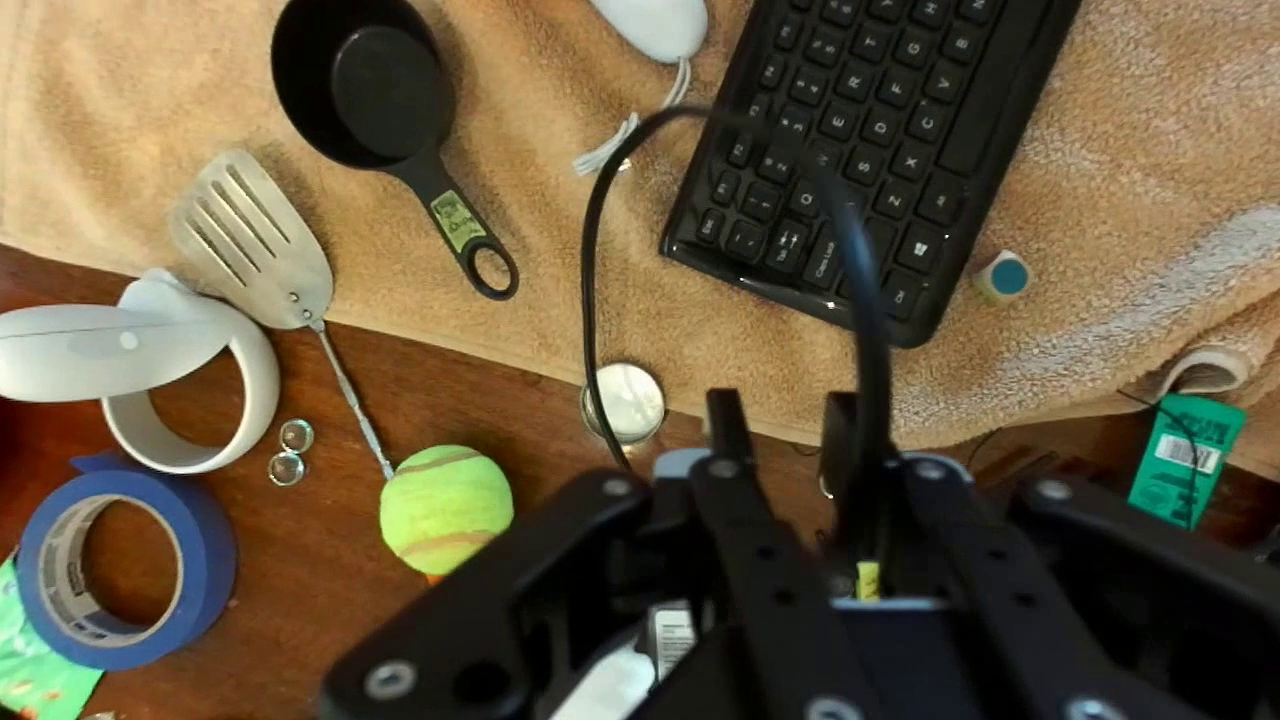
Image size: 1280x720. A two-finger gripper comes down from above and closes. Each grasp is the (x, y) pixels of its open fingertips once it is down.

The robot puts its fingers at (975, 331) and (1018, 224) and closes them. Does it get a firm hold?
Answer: Yes

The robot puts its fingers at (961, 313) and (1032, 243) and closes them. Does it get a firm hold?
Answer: Yes

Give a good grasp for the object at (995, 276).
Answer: [[994, 231], [998, 324]]

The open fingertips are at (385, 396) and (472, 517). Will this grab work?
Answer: No

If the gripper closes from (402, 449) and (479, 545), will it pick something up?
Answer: Yes

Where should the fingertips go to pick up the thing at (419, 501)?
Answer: [[407, 438], [484, 554]]

